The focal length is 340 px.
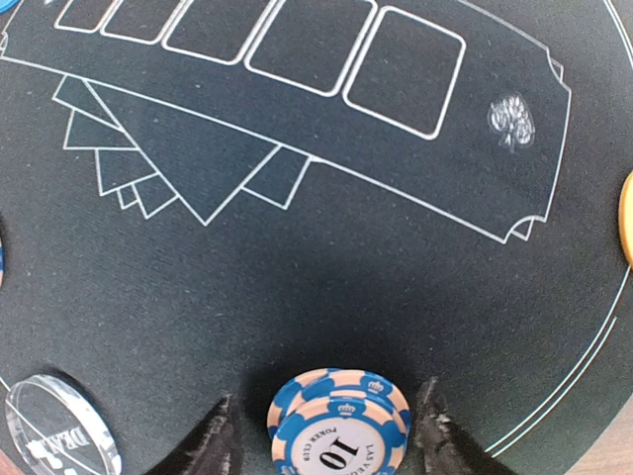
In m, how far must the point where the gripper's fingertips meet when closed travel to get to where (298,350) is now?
0.022

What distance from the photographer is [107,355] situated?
99 mm

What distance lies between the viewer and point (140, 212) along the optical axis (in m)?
0.100

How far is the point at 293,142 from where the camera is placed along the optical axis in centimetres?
10.1

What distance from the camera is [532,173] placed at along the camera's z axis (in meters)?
0.102

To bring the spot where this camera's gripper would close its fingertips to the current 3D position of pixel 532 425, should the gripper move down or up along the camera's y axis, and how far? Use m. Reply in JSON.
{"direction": "down", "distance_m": 0.021}

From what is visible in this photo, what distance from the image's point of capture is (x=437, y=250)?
3.98 inches

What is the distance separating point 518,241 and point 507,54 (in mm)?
72

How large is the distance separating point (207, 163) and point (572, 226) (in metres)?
0.132

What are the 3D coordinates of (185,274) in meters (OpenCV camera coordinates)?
(-0.043, 0.013, 0.100)

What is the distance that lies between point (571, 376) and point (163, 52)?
20.0 cm

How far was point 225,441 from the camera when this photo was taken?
0.079 meters

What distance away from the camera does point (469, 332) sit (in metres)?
0.101

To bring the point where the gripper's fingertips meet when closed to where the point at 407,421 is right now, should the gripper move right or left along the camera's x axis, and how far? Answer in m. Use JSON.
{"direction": "right", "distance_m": 0.024}

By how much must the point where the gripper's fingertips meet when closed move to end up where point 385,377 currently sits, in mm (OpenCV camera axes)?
(19, -9, 7)

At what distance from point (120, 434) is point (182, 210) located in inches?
3.61

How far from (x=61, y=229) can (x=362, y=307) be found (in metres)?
0.112

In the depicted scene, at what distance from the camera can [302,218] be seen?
0.101m

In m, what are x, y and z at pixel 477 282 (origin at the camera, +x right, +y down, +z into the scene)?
(0.051, 0.016, 0.101)

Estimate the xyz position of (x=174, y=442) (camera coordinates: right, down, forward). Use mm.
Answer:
(-54, 76, 98)

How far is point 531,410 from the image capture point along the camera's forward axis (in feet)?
0.329
